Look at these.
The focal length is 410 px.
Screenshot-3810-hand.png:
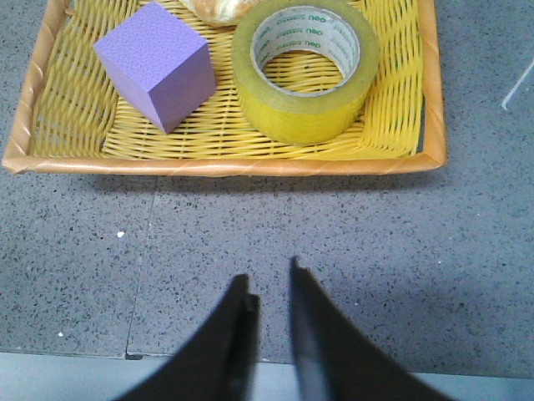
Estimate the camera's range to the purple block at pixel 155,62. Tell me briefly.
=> Depth: 11.5 in.
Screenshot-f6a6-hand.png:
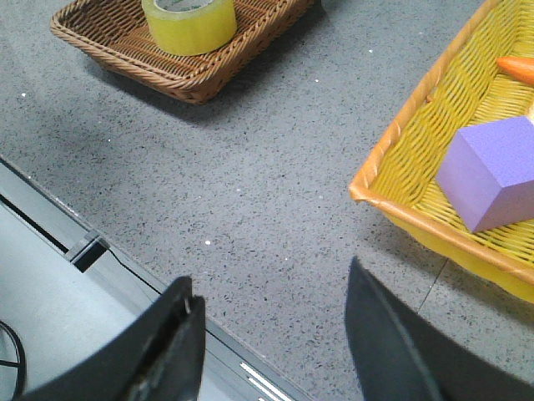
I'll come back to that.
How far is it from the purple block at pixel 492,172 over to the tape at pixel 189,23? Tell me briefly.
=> I get 14.2 in.
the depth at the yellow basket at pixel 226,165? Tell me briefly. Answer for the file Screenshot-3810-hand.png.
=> The yellow basket at pixel 226,165 sits about 10.4 in away.
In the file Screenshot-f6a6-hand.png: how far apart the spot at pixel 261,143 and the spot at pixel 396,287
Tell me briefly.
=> Around 7.8 in.
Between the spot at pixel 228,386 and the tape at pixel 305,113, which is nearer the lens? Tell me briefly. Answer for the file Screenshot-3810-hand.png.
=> It's the spot at pixel 228,386.
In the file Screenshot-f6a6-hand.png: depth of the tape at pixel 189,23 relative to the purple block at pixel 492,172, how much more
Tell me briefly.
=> I'd say 7.4 in.
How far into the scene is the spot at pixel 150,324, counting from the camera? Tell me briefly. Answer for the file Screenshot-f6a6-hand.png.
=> 3.2 in.
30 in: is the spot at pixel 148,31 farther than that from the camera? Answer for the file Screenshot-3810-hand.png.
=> No
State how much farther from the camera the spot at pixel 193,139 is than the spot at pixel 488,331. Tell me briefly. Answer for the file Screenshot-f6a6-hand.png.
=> Just about 5.7 in.
